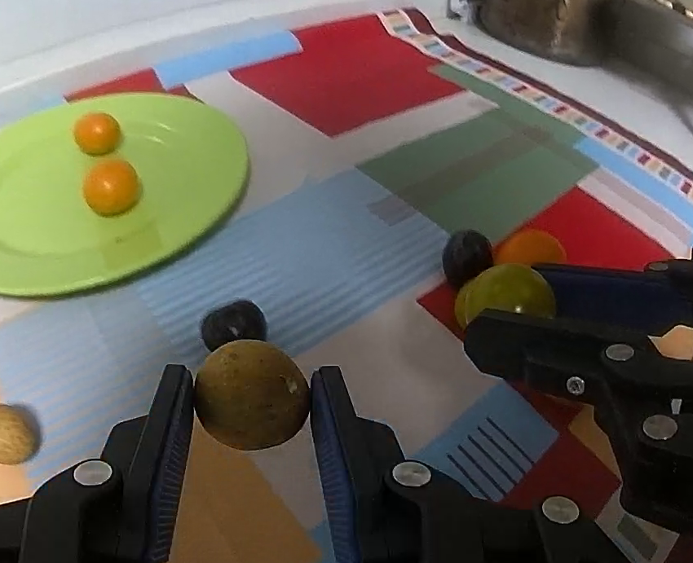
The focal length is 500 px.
> How far off is the small brown fruit at (2, 433) from pixel (591, 283)? A rough figure will do.
Somewhere around 22 centimetres.
> Find the real distance, not the image one, between the dark plum at (232, 321) and the patchwork mat at (541, 156). A rough figure will do.
Approximately 29 centimetres.
> For this image, is the dark plum at (232, 321) less than 10 centimetres away from the camera?
No.
> Could you check which is nearer to the camera, the small brown fruit at (2, 433) or the patchwork mat at (541, 156)?
It's the small brown fruit.
> Between pixel (581, 489) and pixel (422, 529), how far is it? A rough figure will do.
It's about 16 centimetres.
> depth from camera for pixel (141, 193)
A rough figure will do.
Maybe 29 centimetres.
> I need to know which is nearer the camera, pixel (422, 529) or pixel (274, 275).
pixel (422, 529)
